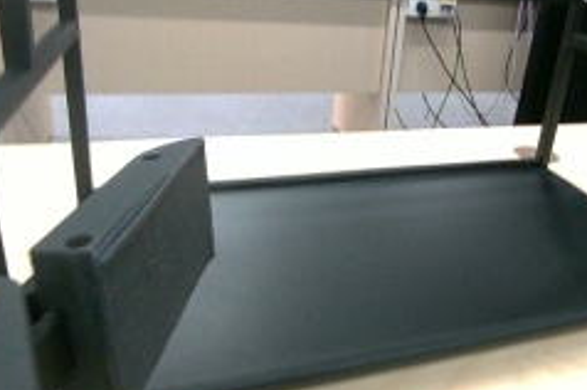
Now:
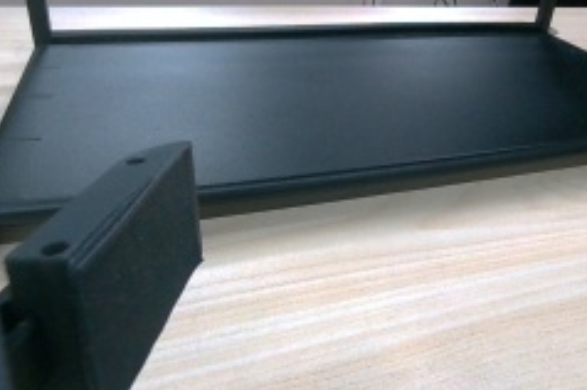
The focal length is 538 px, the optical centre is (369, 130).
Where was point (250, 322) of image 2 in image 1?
out of view
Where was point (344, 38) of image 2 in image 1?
[355, 182]
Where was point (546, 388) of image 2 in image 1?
out of view
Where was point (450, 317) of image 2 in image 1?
out of view
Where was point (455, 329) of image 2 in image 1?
out of view
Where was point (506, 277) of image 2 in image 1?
out of view
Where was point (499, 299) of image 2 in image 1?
out of view
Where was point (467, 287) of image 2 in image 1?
out of view
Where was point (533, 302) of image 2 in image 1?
out of view
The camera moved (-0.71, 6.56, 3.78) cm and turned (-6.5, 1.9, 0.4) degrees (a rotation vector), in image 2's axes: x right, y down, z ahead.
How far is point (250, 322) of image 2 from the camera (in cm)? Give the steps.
Match in image 1: out of view, so can't triangulate
Depth by eye ≈ 18.1 cm
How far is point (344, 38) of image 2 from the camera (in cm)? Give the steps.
Match in image 1: (355, 182)
Lens distortion: small
With the camera's turn undone = (355, 182) rotated by (6.5, -1.9, -0.4) degrees = (337, 121)
Shift in y = 121 − 38 = 83 px
Pixels from centre = 121 − 130 = -9 px
Depth = (focal length × move down − pixels from centre × move ahead) ÷ shift = (538 × 6.56 − (-9) × 3.78) ÷ 83 = (3529.28 − (-34.02)) ÷ 83 = 3563.3 ÷ 83 = 42.9 cm
